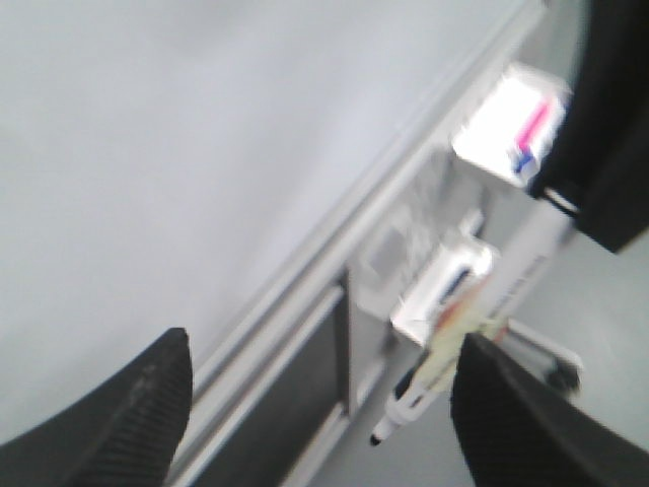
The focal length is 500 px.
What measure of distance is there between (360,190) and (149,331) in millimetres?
187

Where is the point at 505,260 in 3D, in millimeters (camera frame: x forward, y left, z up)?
(174, -62, -13)

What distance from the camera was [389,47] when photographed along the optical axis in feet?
1.02

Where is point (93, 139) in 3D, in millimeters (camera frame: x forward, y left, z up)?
(165, 76, 27)

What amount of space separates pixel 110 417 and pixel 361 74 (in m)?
0.26

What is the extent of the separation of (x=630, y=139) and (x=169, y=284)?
0.626 ft

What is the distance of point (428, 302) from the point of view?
2.299 feet

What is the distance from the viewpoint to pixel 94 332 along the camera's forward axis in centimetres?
20.7

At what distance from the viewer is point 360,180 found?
1.199 feet

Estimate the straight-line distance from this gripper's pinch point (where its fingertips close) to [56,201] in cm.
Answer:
10.7

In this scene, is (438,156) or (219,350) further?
(438,156)

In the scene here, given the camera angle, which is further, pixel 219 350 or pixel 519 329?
pixel 519 329

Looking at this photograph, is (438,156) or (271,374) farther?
(438,156)

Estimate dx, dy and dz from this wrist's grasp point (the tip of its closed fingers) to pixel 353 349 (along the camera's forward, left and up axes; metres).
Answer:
(0.453, -0.032, -0.110)

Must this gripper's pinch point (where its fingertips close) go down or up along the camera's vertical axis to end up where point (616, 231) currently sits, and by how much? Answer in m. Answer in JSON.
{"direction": "up", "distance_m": 0.030}

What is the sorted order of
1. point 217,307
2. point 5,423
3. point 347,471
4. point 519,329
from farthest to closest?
point 519,329 → point 347,471 → point 217,307 → point 5,423

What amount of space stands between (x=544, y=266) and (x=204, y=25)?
14.6cm

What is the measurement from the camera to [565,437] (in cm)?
7.4

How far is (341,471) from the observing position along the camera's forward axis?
3.435 feet

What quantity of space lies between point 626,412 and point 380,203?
3.183ft

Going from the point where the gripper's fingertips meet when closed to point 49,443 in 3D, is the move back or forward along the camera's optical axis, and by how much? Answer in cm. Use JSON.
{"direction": "back", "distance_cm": 4.8}

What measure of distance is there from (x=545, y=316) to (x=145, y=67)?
1229 millimetres

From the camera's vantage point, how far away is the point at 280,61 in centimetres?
22.8

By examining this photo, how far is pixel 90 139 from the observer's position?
0.539 ft

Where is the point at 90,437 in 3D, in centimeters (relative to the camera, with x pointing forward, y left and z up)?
(7.0, 3.2, -3.0)

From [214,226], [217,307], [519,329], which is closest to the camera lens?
[214,226]

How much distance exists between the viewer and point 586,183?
16.2 centimetres
